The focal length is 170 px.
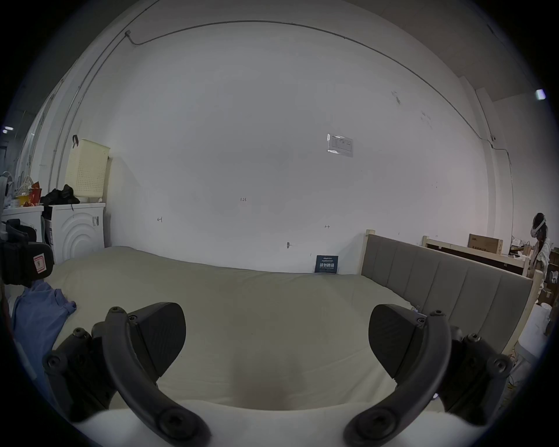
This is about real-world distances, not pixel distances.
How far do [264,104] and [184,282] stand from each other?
1.29m

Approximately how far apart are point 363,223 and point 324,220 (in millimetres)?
338

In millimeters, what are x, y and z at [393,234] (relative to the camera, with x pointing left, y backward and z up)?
(-993, -1225, -89)

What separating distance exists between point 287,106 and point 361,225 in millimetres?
1082

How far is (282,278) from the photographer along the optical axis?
97.0cm

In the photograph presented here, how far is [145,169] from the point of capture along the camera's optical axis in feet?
3.22

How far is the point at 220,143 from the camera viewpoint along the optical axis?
103.3 centimetres

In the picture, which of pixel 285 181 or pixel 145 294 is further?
pixel 285 181

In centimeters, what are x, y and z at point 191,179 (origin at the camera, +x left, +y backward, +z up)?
(62.2, -103.4, 31.4)

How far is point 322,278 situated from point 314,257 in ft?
0.62

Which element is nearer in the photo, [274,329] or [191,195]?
[274,329]

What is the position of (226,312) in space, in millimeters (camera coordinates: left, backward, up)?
(202, -551, -337)

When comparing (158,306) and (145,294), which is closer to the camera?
(158,306)

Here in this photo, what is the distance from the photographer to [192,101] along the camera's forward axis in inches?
38.11

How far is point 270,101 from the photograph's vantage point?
1.03 meters

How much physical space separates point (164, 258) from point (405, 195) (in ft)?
6.71

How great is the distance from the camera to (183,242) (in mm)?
1057

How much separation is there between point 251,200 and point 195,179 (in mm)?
428

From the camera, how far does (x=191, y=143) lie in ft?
3.31

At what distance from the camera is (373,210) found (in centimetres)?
118.6

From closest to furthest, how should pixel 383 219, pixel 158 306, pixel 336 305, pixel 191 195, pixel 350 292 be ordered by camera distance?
1. pixel 158 306
2. pixel 336 305
3. pixel 350 292
4. pixel 191 195
5. pixel 383 219

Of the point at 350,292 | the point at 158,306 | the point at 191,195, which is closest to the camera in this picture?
the point at 158,306

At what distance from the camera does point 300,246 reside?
3.759 feet
